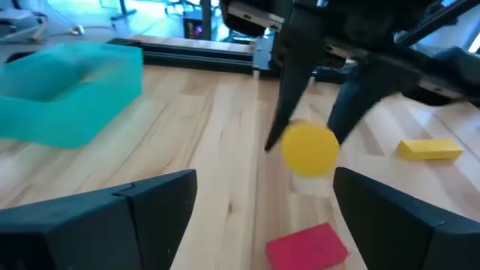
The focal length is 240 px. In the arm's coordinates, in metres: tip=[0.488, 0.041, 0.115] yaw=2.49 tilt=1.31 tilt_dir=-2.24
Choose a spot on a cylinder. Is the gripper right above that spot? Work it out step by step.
Cylinder: pixel (309, 148)
Spot straight below the gripper: below the picture
Offset right in the picture ≈ 0.025 m
Offset up in the picture ≈ 0.025 m
Picture right, in the arm's axes = (cos(yaw), sin(yaw)) = (cos(2.49), sin(2.49)) = (-0.795, 0.606)
Picture up, in the arm's axes = (-sin(yaw), cos(yaw)) = (-0.606, -0.795)
Move = offset right * picture right + offset up * picture up = 0.025 * (-0.795, 0.606) + 0.025 * (-0.606, -0.795) = (-0.035, -0.005) m
Target = tip + move = (0.488, 0.041) + (-0.035, -0.005) = (0.453, 0.036) m
Length of the move = sqrt((-0.035)^2 + (-0.005)^2) = 0.035 m
Lined up (within 0.02 m)? 0.035 >= 0.02, so no
